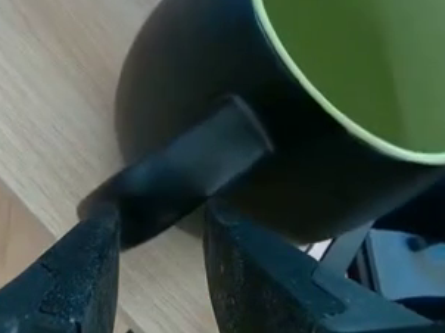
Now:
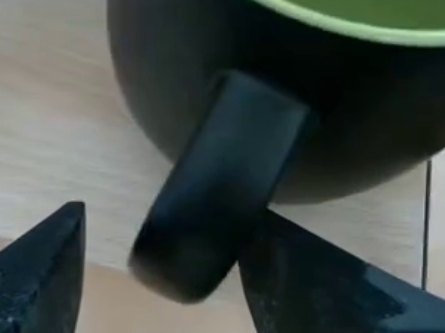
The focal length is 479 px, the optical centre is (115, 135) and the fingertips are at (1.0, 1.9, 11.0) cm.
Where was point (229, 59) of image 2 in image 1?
[237, 87]
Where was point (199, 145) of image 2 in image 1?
[185, 139]
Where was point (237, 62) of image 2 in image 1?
[243, 92]
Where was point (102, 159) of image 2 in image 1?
[66, 123]
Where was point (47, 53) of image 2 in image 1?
[71, 27]
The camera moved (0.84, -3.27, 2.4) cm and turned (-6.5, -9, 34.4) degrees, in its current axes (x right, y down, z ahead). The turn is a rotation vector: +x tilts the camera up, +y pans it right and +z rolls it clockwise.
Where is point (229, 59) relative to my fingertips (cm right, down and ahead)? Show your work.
Same point in image 1: (237, 87)
Lens distortion: small
Without the rotation = (237, 87) rotated by (6.5, 9, -34.4) degrees = (251, -58)
Parallax in y = -58 − 59 = -117 px
Pixels from centre = -58 − 135 = -193 px
Depth = (focal length × move down − pixels from centre × move ahead) ÷ parallax = (479 × (-3.27) − (-193) × 2.4) ÷ (-117) = (-1566.33 − (-463.2)) ÷ (-117) = -1103.13 ÷ (-117) = 9.4 cm
Right of the camera = (x − centre x) × depth ÷ focal length = (229 − 115) × 9.4 ÷ 479 = 2.2 cm
Down from the camera = (y − centre y) × depth ÷ focal length = (59 − 135) × 9.4 ÷ 479 = -1.5 cm
From the fingertips = (right, down, depth) − fingertips = (2.2, -1.5, 9.4) − (1.0, 1.9, 11.0) = (1.2, -3.4, -1.6) cm
Between the fingers? no
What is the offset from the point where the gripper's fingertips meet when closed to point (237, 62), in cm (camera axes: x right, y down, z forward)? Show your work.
Same point in image 1: (243, 92)
Lens distortion: small
Without the rotation = (243, 92) rotated by (6.5, 9, -34.4) degrees = (260, -57)
Parallax in y = -57 − 62 = -119 px
Pixels from centre = -57 − 135 = -192 px
Depth = (focal length × move down − pixels from centre × move ahead) ÷ parallax = (479 × (-3.27) − (-192) × 2.4) ÷ (-119) = (-1566.33 − (-460.8)) ÷ (-119) = -1105.53 ÷ (-119) = 9.3 cm
Right of the camera = (x − centre x) × depth ÷ focal length = (237 − 115) × 9.3 ÷ 479 = 2.4 cm
Down from the camera = (y − centre y) × depth ÷ focal length = (62 − 135) × 9.3 ÷ 479 = -1.4 cm
From the fingertips = (right, down, depth) − fingertips = (2.4, -1.4, 9.3) − (1.0, 1.9, 11.0) = (1.4, -3.3, -1.7) cm
Between the fingers? no
